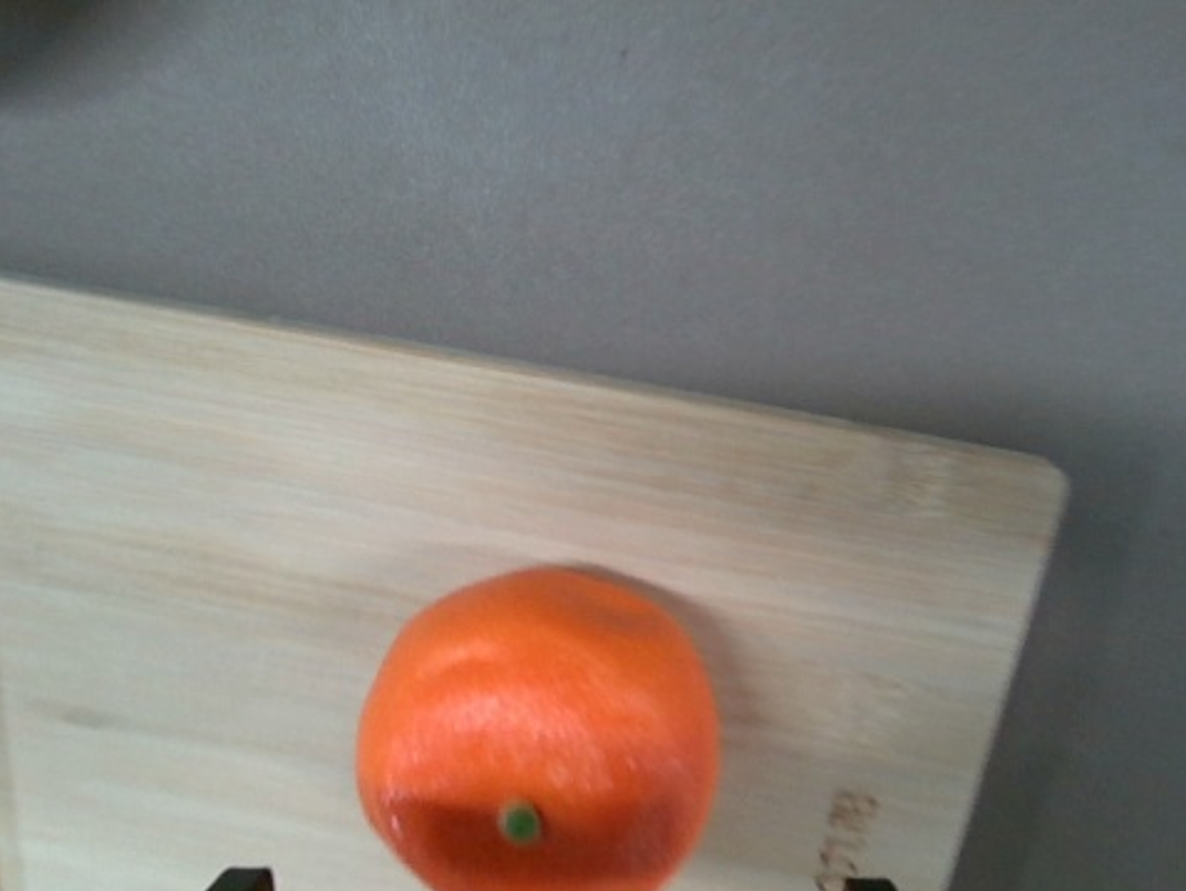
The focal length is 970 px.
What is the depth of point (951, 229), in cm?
20.6
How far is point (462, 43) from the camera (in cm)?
20.7
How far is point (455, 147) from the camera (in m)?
0.21
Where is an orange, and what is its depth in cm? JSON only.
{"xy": [539, 723], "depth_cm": 17.6}
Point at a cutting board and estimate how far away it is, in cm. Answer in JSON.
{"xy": [202, 507], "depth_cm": 22.8}
